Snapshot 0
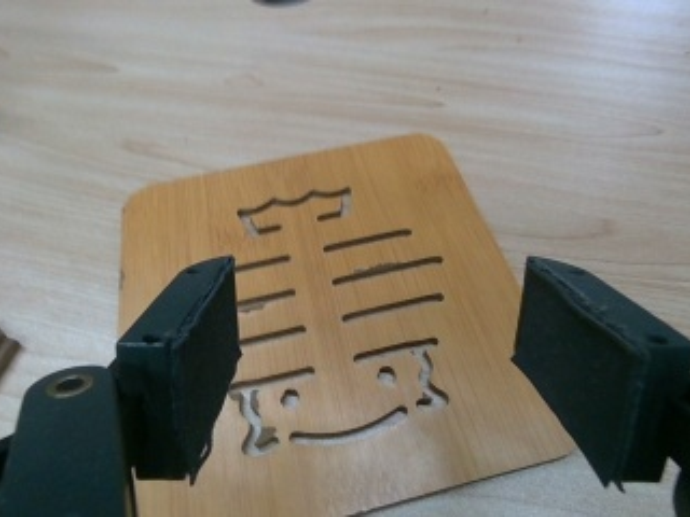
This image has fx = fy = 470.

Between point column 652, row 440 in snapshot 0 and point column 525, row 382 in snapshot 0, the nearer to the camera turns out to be point column 652, row 440 in snapshot 0.
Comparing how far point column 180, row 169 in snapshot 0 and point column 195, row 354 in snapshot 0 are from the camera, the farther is point column 180, row 169 in snapshot 0.
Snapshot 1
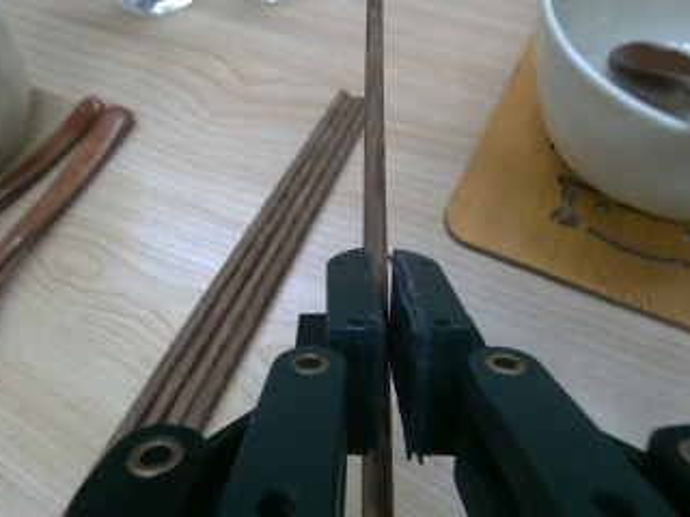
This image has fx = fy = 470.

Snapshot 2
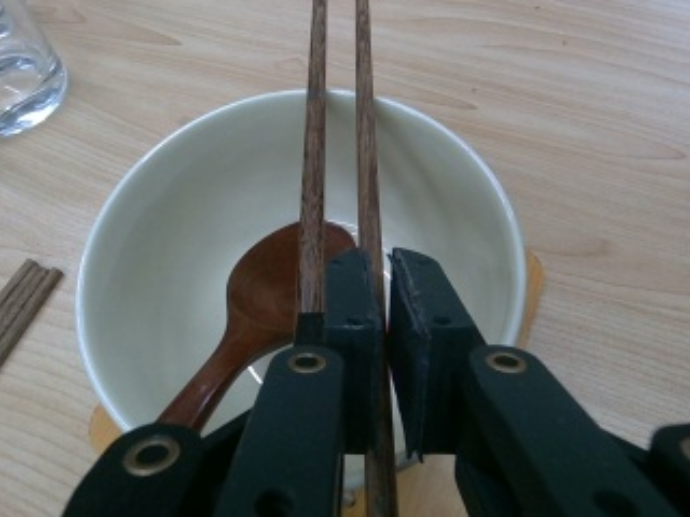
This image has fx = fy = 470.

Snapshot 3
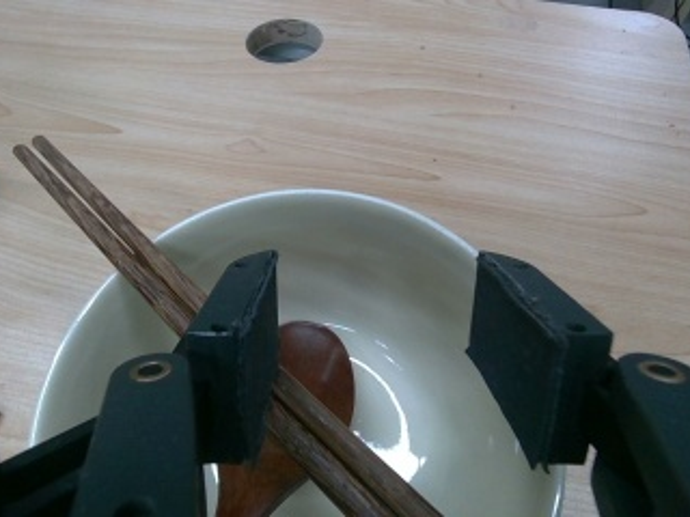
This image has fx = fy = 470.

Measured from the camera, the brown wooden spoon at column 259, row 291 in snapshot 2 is 6.0 in away.
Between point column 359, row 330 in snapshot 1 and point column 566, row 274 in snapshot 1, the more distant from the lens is point column 566, row 274 in snapshot 1.
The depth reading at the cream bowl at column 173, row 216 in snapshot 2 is 6.1 in.
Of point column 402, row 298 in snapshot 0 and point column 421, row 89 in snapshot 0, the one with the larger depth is point column 421, row 89 in snapshot 0.
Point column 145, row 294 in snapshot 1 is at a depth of 7.6 in.
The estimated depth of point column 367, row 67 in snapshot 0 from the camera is 9.6 in.
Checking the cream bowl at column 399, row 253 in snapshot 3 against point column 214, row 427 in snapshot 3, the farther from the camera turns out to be the cream bowl at column 399, row 253 in snapshot 3.
